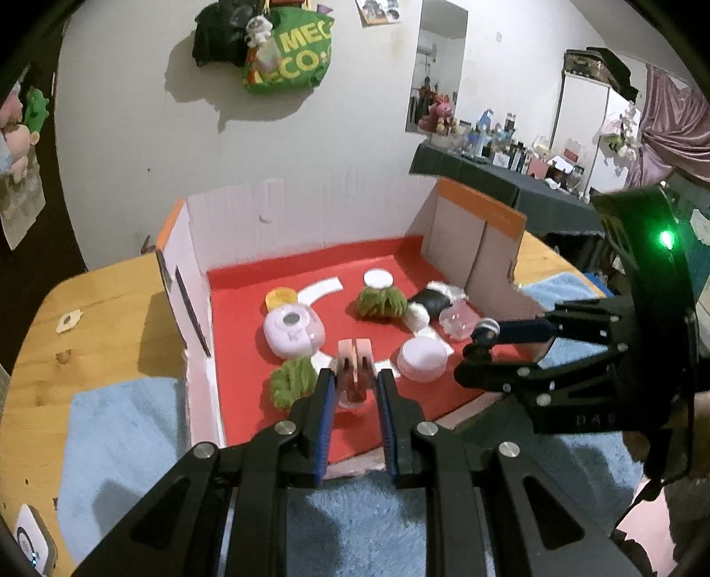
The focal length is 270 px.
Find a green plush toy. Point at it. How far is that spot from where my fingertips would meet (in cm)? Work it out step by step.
Where the fingertips would meet: pixel (355, 378), depth: about 13.1 cm
Green plush toy: pixel (292, 381), depth: about 16.6 cm
Ahead = object depth - fingertip depth = 16.6 - 13.1 = 3.5 cm
Right of the fingertips: about -4.1 cm
Down from the fingertips: about 1.3 cm
Straight-line distance = sqrt(ahead^2 + right^2 + down^2) = sqrt(3.5^2 + (-4.1)^2 + 1.3^2) = 5.5 cm
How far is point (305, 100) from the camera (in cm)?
90.7
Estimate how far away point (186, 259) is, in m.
0.182
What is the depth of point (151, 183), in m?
0.868
